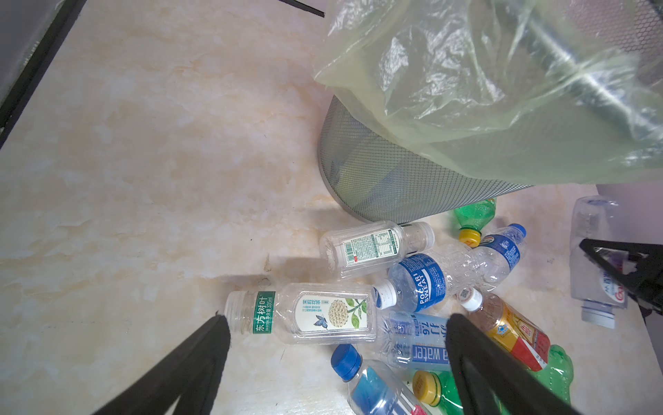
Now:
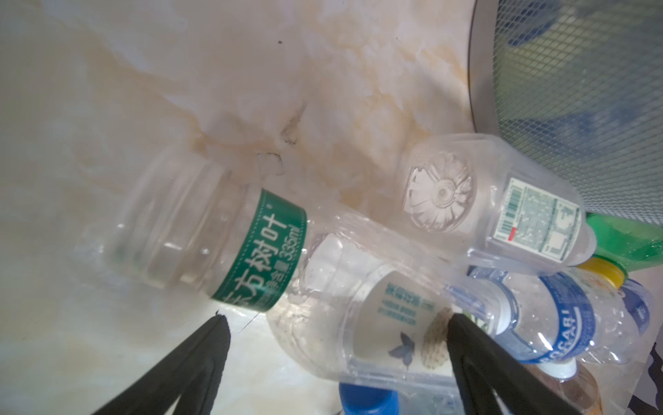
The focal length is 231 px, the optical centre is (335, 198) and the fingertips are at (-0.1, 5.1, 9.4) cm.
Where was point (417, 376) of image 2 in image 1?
[333, 332]
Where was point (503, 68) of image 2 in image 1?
[338, 191]
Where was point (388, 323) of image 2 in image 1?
[308, 313]
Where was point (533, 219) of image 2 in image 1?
[363, 248]
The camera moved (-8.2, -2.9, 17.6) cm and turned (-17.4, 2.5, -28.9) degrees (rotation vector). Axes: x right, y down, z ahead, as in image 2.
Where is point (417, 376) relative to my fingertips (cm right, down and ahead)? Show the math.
Same point in image 1: (333, 332)
Lens distortion: small
With the camera's turn undone = (333, 332) rotated by (17.4, -2.5, 28.9) degrees = (282, 236)
Disparity in y = 236 - 376 = -140 px
Pixels from centre = 236 - 198 = 38 px
Depth = (focal length * move down - pixels from centre * move ahead) / disparity = (231 * (-2.9) - 38 * 17.6) / (-140) = (-669.9 - 668.8) / (-140) = -1338.7 / (-140) = 9.6 cm
Right of the camera: about 3.4 cm
Down from the camera: about 6.9 cm
Offset = (right, down, depth) - fingertips = (3.4, 6.9, 9.6) - (-0.1, 5.1, 9.4) = (3.5, 1.8, 0.2) cm
Between the fingers? maybe
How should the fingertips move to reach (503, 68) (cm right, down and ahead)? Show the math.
Same point in image 1: (338, 191)
Lens distortion: small
With the camera's turn undone = (338, 191) rotated by (17.4, -2.5, 28.9) degrees = (349, 121)
Disparity in x = 349 - 503 = -154 px
Pixels from centre = 349 - 335 = 14 px
Depth = (focal length * move right - pixels from centre * move ahead) / disparity = (231 * (-8.2) - 14 * 17.6) / (-154) = (-1894.2 - 246.4) / (-154) = -2140.6 / (-154) = 13.9 cm
Right of the camera: about 10.1 cm
Down from the camera: about -7.3 cm
Offset = (right, down, depth) - fingertips = (10.1, -7.3, 13.9) - (-0.1, 5.1, 9.4) = (10.2, -12.4, 4.5) cm
Between the fingers? no
